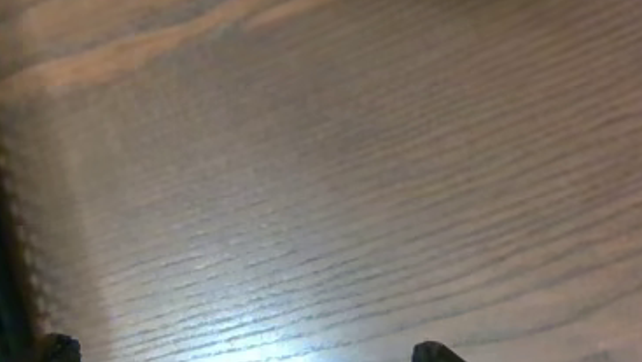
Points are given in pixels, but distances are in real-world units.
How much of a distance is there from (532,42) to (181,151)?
159 millimetres

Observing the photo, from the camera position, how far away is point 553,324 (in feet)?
0.853

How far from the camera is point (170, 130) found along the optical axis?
0.258 m

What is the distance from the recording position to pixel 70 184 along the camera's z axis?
26.3cm

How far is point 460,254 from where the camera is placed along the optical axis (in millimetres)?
259

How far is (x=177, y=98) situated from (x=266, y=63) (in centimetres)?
4.4

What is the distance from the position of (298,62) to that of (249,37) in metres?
0.025

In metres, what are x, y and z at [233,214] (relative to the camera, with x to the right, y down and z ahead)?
(-0.041, 0.015, 0.261)

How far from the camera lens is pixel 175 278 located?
26.5cm

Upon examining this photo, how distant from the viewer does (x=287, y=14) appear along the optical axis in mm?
252

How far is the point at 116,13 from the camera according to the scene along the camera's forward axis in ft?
0.834

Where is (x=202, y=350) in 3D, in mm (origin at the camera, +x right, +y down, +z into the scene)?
(-57, 81, 268)

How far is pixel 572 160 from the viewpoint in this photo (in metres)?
0.253

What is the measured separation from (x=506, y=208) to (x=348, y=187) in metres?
0.067

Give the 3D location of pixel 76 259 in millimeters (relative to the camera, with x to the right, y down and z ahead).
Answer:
(-120, 39, 266)

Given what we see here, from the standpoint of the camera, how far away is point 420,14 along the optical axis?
25.0 centimetres

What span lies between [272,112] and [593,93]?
13.4 centimetres
